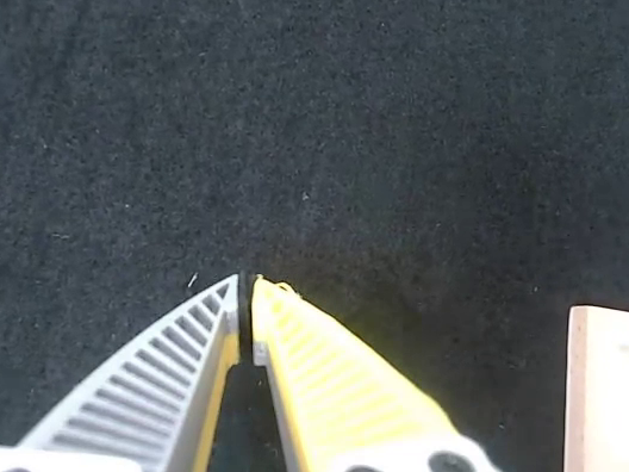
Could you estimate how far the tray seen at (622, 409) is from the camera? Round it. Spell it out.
six inches
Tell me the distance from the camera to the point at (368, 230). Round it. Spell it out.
seven inches
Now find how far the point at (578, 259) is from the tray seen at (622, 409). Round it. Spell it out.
two inches
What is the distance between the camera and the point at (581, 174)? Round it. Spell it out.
seven inches
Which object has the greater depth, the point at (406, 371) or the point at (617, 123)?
the point at (617, 123)
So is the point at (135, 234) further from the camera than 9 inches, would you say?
no
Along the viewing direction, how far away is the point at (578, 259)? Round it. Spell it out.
seven inches
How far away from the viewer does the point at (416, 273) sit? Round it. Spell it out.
seven inches
